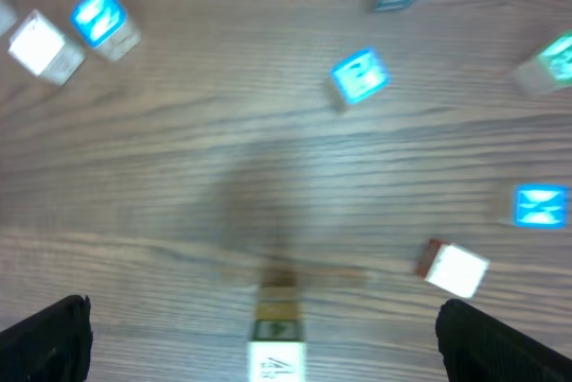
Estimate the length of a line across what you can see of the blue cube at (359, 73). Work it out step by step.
True span ≈ 2.9 cm
Opposite edges: (350, 57), (371, 94)
Apparent span = √((371 - 350)² + (94 - 57)²) = 43 px
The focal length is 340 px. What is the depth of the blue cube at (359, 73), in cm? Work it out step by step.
Depth = focal length · true span / apparent span = 340 · 2.9 / 43 = 22.9 cm
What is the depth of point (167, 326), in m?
0.278
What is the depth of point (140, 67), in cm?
27.4
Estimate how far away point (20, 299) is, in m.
0.282
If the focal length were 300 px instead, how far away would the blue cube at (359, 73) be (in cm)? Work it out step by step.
Depth = focal length · true span / apparent span = 300 · 2.9 / 43 = 20.2 cm
